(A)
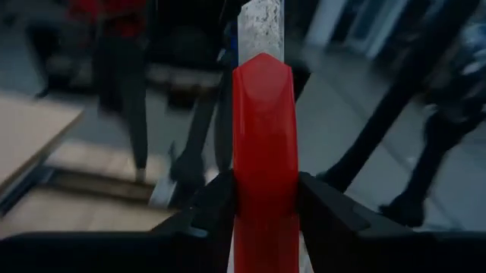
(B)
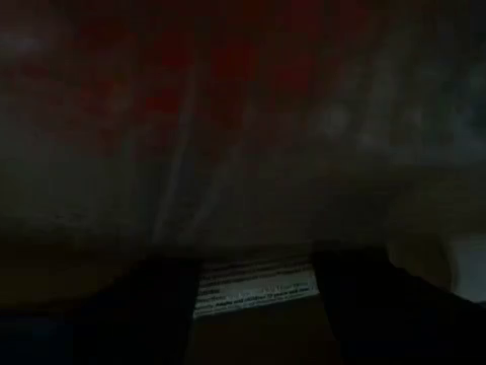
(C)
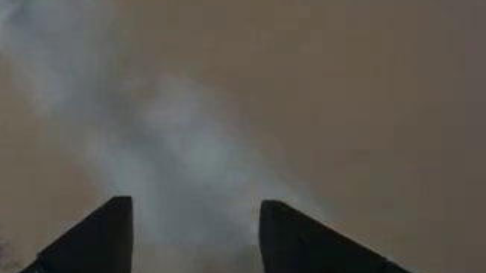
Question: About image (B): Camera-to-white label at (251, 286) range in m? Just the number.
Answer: 0.103

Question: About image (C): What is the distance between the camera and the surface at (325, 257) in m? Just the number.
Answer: 0.081

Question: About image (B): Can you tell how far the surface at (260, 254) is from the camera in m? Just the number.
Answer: 0.099

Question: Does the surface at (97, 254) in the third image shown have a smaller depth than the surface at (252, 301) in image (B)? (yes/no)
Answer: yes

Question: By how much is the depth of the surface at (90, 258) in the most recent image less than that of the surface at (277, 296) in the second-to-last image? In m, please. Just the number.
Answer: 0.034

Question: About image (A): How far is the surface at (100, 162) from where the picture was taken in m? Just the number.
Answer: 0.704

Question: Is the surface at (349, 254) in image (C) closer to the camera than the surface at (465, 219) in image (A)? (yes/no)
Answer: yes

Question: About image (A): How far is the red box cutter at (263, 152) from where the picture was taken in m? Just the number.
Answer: 0.095

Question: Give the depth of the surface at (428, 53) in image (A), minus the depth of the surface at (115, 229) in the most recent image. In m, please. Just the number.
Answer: 0.327

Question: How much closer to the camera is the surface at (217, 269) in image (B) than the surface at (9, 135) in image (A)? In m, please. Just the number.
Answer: 0.597

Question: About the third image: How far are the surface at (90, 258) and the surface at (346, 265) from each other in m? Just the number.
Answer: 0.039

